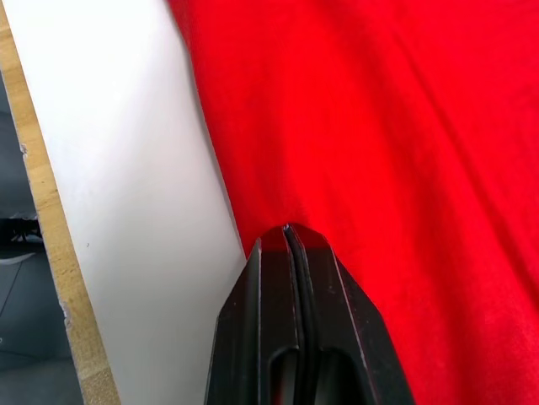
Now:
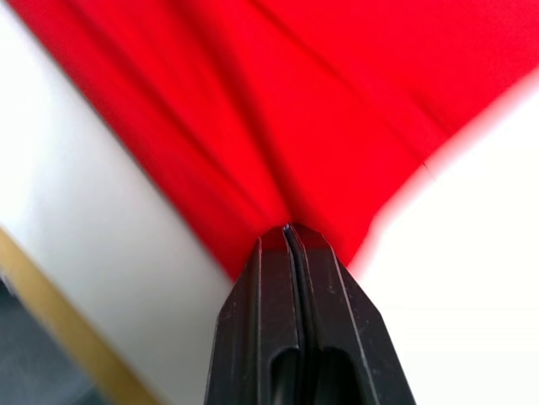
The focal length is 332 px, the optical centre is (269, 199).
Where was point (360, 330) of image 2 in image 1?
on the gripper
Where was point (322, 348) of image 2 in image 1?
on the gripper
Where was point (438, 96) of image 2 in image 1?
out of view
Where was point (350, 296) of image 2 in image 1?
on the gripper
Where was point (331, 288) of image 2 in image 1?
on the gripper
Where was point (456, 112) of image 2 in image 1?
out of view
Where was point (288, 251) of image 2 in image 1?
on the gripper
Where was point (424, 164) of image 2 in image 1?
out of view
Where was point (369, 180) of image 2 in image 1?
out of view
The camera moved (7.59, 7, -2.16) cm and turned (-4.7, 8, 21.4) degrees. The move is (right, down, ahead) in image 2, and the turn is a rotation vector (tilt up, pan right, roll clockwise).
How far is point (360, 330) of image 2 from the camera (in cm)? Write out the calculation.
Match in image 1: it moves with the camera, so can't triangulate
Depth ~ 5.9 cm
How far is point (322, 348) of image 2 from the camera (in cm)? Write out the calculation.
Match in image 1: it moves with the camera, so can't triangulate
Depth ~ 5.5 cm
